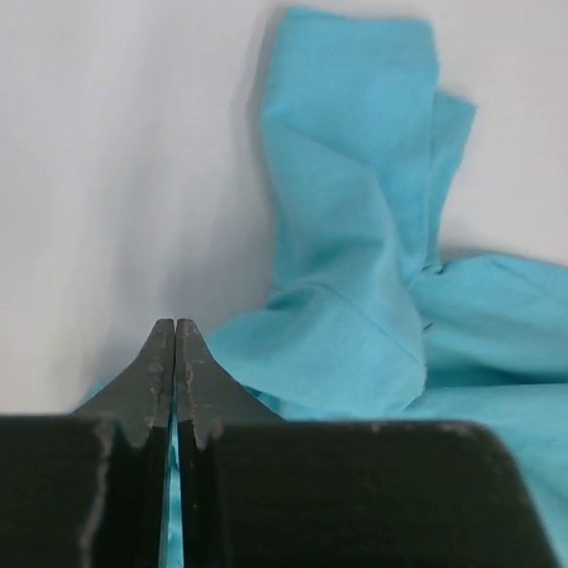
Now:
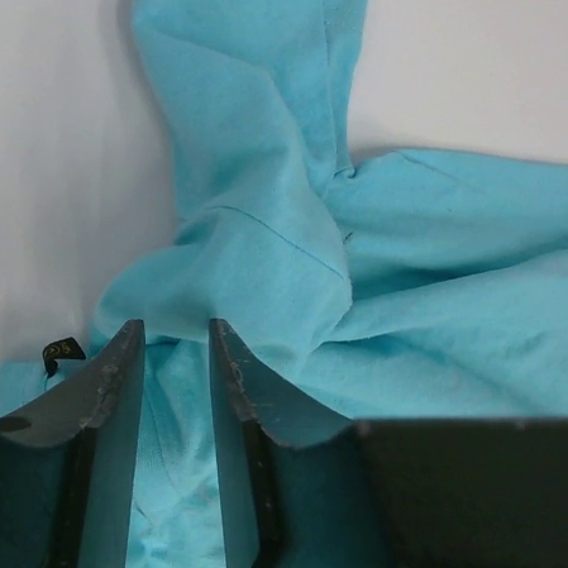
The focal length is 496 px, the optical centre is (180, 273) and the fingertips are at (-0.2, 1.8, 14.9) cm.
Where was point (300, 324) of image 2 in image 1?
[374, 399]
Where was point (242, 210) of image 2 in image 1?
[336, 290]
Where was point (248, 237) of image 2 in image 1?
[339, 314]
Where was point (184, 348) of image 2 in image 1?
[263, 400]
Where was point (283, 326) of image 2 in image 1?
[358, 398]
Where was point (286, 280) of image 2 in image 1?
[367, 358]
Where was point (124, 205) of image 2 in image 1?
[228, 268]
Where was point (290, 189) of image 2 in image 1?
[381, 277]
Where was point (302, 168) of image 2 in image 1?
[394, 260]
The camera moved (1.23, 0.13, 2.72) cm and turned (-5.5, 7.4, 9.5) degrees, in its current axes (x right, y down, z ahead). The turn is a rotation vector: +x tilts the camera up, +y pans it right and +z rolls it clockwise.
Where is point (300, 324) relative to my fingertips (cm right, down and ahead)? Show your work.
In image 1: (374, 399)
Lens distortion: small, but the shift is too small to rely on once the turn is undone
Depth ≈ 16.7 cm
Right of the camera = (x - centre x) · depth / focal length = (300 - 180) · 16.7 / 496 = 4.0 cm
Down from the camera = (y - centre y) · depth / focal length = (324 - 273) · 16.7 / 496 = 1.7 cm
From the fingertips = (right, down, depth) - fingertips = (4.0, 1.7, 16.7) - (-0.2, 1.8, 14.9) = (4.2, -0.1, 1.8) cm
Between the fingers? maybe
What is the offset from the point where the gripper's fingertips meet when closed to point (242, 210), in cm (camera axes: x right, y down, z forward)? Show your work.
In image 1: (336, 290)
Lens distortion: small
With the camera's turn undone = (336, 290) rotated by (5.5, -7.4, -9.5) degrees = (265, 223)
Disparity in x = 265 - 242 = 23 px
Pixels from centre = 265 - 180 = 85 px
Depth = (focal length · move right - pixels from centre · move ahead) / disparity = (496 · 1.23 - 85 · 2.72) / 23 = (610.08 - 231.2) / 23 = 378.88 / 23 = 16.5 cm
Right of the camera = (x - centre x) · depth / focal length = (242 - 180) · 16.5 / 496 = 2.1 cm
Down from the camera = (y - centre y) · depth / focal length = (210 - 273) · 16.5 / 496 = -2.1 cm
From the fingertips = (right, down, depth) - fingertips = (2.1, -2.1, 16.5) - (-0.2, 1.8, 14.9) = (2.3, -3.9, 1.6) cm
Between the fingers? no
